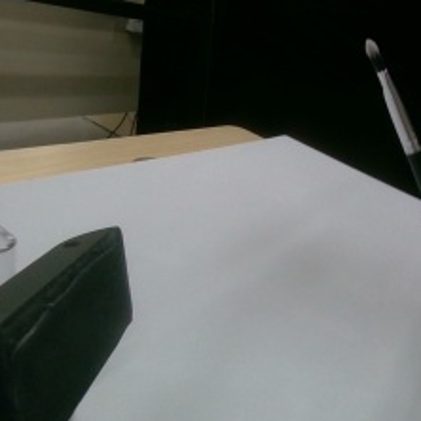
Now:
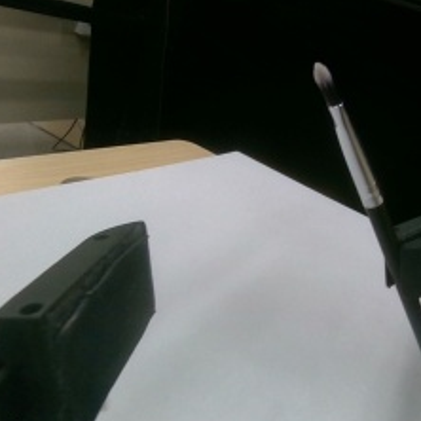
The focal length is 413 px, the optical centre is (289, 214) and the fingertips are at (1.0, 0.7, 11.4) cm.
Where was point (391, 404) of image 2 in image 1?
out of view
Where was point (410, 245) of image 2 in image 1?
out of view
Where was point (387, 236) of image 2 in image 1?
out of view
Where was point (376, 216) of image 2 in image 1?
[414, 162]
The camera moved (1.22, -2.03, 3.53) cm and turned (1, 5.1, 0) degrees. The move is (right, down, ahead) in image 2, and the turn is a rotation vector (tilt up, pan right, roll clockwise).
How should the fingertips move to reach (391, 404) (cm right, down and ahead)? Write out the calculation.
Match in image 1: out of view, so can't triangulate
Estimated depth ≈ 27.3 cm
Right of the camera ≈ 6.8 cm
Down from the camera ≈ 12.7 cm
Offset = (right, down, depth) − fingertips = (6.8, 12.7, 27.3) − (1.0, 0.7, 11.4) = (5.8, 12.0, 15.9) cm
Is that point where the fingertips would close? no
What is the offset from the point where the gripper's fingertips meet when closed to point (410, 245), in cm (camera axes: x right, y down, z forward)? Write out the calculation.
Match in image 1: out of view, so can't triangulate
Estimated depth ≈ 16.5 cm
Right of the camera = (x − centre x) × depth ÷ focal length = (410 − 289) × 16.5 ÷ 413 = 4.8 cm
Down from the camera = (y − centre y) × depth ÷ focal length = (245 − 214) × 16.5 ÷ 413 = 1.2 cm
Offset = (right, down, depth) − fingertips = (4.8, 1.2, 16.5) − (1.0, 0.7, 11.4) = (3.8, 0.5, 5.1) cm
Is that point where the fingertips would close? no
